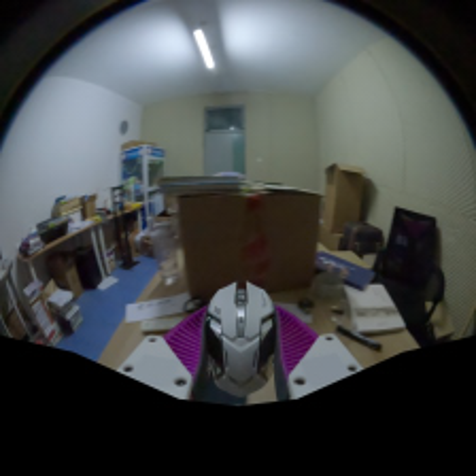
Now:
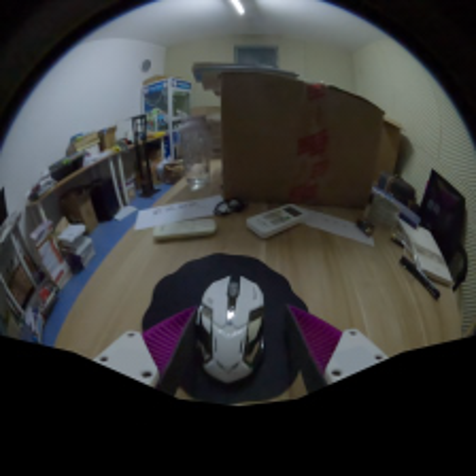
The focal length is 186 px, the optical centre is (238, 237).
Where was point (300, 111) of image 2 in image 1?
[242, 224]
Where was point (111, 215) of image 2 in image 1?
[95, 284]
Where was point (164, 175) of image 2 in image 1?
[142, 247]
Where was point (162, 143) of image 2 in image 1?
[139, 214]
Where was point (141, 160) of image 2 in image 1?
[120, 231]
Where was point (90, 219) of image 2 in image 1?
[75, 286]
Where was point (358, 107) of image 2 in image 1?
[295, 204]
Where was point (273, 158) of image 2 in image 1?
[223, 265]
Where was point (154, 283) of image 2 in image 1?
hidden
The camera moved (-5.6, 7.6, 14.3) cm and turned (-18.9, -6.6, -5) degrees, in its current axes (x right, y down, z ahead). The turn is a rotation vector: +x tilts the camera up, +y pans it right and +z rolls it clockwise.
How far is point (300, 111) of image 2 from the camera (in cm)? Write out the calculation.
Same point in image 1: (242, 224)
Lens distortion: too large to triangulate
Depth ≈ 30.5 cm
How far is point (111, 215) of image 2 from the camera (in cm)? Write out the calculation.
Same point in image 1: (95, 284)
Lens distortion: too large to triangulate
Depth ≈ 173.2 cm
